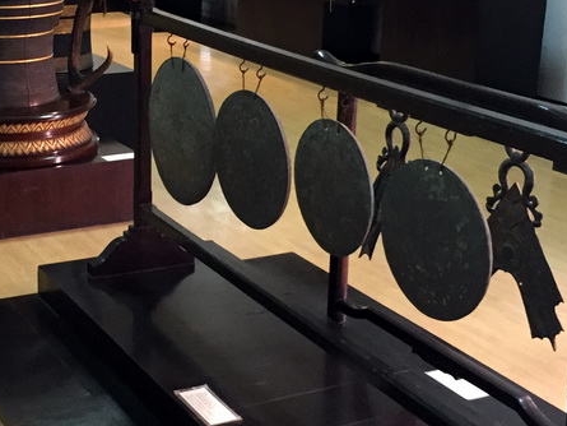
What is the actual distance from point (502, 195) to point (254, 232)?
2432 mm

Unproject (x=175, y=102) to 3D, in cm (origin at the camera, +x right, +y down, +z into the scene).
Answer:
(-29, -29, 291)

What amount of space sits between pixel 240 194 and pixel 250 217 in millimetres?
62

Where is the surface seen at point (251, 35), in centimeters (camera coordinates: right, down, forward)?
(-23, -130, 798)

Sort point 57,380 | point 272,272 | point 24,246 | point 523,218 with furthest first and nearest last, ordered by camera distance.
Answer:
point 24,246
point 272,272
point 57,380
point 523,218

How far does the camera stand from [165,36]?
8.47m

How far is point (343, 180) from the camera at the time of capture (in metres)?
2.28

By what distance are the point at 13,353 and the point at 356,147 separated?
129 centimetres

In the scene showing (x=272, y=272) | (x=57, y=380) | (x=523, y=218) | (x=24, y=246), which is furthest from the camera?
(x=24, y=246)

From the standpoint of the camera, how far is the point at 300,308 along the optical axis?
2.64 m

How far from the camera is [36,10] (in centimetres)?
405

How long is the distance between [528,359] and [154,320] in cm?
113

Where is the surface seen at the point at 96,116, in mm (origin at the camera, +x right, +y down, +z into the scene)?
(-880, -453, 5097)

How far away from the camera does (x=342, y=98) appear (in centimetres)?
247

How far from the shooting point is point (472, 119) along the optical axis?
6.37 feet

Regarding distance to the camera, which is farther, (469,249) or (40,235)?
(40,235)

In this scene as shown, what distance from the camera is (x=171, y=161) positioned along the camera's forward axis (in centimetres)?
295

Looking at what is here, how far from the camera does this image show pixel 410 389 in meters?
2.20

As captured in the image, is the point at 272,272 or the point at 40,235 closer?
the point at 272,272

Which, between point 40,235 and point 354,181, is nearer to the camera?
point 354,181

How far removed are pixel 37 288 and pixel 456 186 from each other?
6.35 ft

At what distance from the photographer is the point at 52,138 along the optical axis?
4192mm

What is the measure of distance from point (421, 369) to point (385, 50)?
13.7 feet
